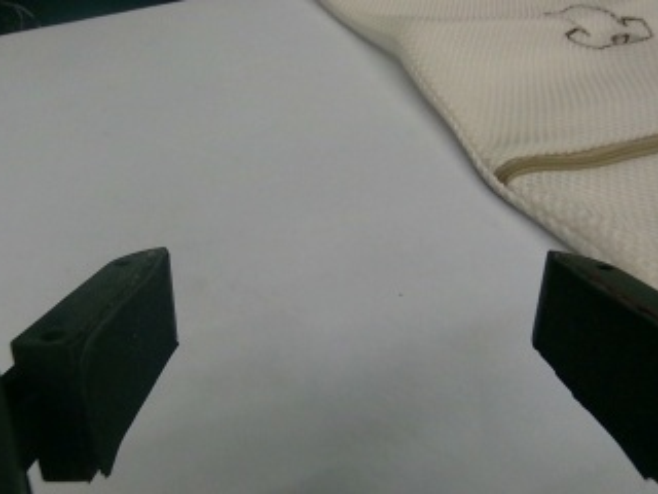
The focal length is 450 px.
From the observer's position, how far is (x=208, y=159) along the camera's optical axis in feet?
0.742

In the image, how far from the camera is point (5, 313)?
16.8cm

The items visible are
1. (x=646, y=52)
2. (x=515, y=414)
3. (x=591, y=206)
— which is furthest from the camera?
(x=646, y=52)

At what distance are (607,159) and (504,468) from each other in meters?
0.153

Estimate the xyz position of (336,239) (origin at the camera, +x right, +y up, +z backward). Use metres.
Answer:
(0.003, 0.003, -0.188)

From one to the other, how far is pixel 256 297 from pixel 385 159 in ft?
0.324

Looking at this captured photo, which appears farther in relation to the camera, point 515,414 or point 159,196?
point 159,196

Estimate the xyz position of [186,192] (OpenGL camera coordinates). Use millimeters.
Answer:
(-68, 26, -210)

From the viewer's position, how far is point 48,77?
0.287 m

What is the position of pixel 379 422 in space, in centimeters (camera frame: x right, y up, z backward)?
(1.5, -5.4, -13.8)

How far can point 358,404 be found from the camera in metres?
0.142

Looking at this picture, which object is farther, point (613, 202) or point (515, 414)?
point (613, 202)

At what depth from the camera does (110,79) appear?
11.15 inches

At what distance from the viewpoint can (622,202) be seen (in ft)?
0.632

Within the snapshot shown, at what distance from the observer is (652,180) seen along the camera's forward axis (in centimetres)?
20.1

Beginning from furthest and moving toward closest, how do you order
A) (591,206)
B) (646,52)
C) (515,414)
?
(646,52)
(591,206)
(515,414)

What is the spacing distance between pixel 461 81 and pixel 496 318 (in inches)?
6.05

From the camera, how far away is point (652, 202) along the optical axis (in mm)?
192

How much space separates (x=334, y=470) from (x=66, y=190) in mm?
181

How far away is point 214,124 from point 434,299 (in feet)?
0.511

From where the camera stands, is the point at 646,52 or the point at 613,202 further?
the point at 646,52

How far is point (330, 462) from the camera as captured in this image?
0.131m

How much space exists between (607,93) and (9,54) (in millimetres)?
391
